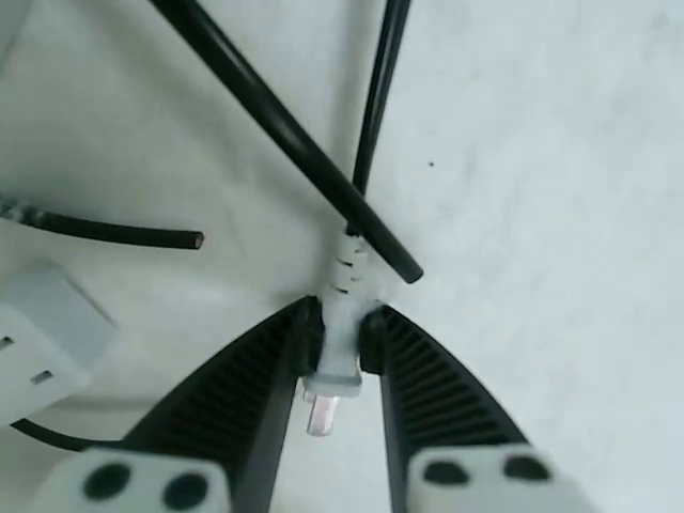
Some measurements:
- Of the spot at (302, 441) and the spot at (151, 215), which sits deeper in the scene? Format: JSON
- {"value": "spot at (302, 441)"}
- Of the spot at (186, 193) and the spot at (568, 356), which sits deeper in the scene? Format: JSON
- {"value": "spot at (568, 356)"}
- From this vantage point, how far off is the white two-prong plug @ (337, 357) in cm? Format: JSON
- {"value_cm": 12.1}
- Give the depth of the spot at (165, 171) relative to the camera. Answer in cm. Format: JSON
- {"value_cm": 10.8}
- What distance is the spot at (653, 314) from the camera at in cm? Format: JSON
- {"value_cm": 12.5}
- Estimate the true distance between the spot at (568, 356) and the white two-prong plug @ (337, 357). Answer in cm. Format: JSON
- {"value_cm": 6.4}
